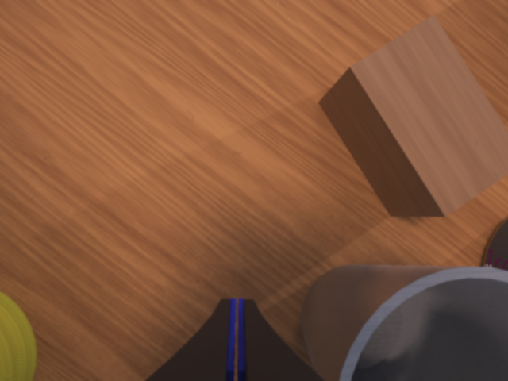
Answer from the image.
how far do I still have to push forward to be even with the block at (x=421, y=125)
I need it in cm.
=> 6.1 cm
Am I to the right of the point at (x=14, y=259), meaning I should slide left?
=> yes
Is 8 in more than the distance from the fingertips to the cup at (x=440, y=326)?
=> yes
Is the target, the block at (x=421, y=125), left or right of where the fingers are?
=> right
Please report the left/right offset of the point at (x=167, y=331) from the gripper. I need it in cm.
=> left 3.5 cm
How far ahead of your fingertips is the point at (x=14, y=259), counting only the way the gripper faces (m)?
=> 0.089 m
